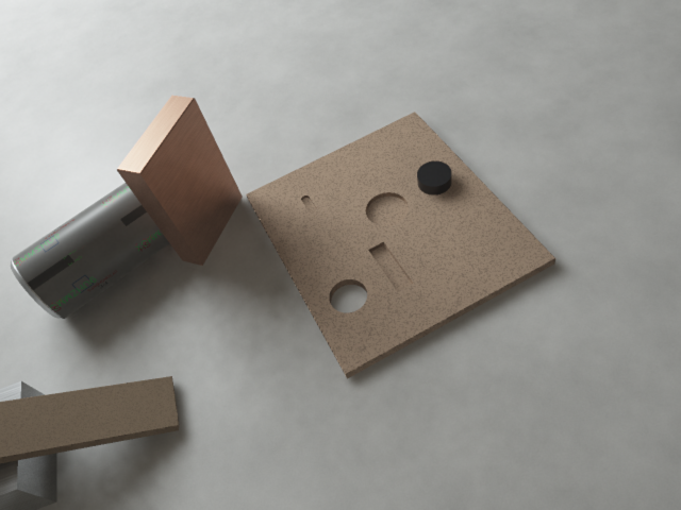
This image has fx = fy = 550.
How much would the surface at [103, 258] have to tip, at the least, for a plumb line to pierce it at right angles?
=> 66 deg
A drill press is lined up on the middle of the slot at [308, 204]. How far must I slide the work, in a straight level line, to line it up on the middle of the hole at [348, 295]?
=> 106 mm
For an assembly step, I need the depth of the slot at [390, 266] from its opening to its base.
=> 5 mm
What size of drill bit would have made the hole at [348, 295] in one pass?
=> 31 mm
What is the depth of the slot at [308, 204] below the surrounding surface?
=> 3 mm
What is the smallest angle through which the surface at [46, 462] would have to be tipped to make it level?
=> 90 deg
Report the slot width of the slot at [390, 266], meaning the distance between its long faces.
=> 15 mm
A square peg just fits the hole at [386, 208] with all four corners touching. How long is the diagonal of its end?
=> 38 mm
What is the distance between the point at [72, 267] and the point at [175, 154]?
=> 127 mm
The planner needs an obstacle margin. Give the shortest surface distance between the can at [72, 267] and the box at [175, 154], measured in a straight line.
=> 4 mm
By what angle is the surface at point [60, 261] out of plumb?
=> 56 deg
